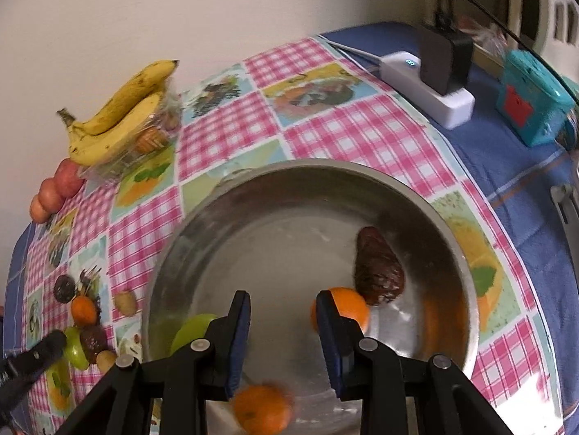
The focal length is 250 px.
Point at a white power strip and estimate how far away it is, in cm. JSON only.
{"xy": [450, 109], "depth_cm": 17.6}
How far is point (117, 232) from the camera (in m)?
0.261
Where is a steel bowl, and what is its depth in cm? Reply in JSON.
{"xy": [276, 234], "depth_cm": 20.0}
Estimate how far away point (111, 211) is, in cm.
28.4
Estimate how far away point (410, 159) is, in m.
0.187
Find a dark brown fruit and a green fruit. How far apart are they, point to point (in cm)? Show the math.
Dark brown fruit: at (378, 269), depth ≈ 13.9 cm
Green fruit: at (194, 328), depth ≈ 15.5 cm
Difference in the image plane ≈ 12.4 cm
Depth difference = 15.5 - 13.9 = 1.6 cm
Straight-line distance = √(difference in the image plane² + depth difference²) = √(12.4² + 1.6²) = 12.5 cm
